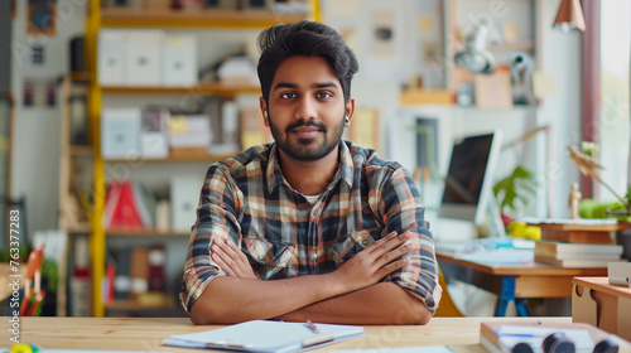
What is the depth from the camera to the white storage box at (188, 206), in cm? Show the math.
Opposite edges: (187, 174), (184, 232)
Actual size parallel to the image plane ≈ 33.2 cm
Size in the image = √((187 − 184)² + (232 − 174)²) = 58 px
Focal length ≈ 650 px
Distance from the camera = focal length × actual size / size in the image = 650 × 33.2 / 58 = 372.1 cm
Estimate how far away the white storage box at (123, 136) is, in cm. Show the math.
Opposite edges: (120, 108), (120, 158)
Actual size parallel to the image plane ≈ 28.8 cm
Size in the image = 158 − 108 = 50 px
Distance from the camera = focal length × actual size / size in the image = 650 × 28.8 / 50 = 374.4 cm
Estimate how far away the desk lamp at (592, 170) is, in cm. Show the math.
Opposite edges: (570, 156), (627, 199)
Actual size parallel to the image plane ≈ 25.5 cm
Size in the image = √((627 − 570)² + (199 − 156)²) = 71 px
Distance from the camera = focal length × actual size / size in the image = 650 × 25.5 / 71 = 233.5 cm
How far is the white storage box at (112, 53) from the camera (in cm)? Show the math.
Opposite edges: (112, 29), (111, 85)
Actual size parallel to the image plane ≈ 31.9 cm
Size in the image = √((112 − 111)² + (85 − 29)²) = 56 px
Distance from the camera = focal length × actual size / size in the image = 650 × 31.9 / 56 = 370.3 cm
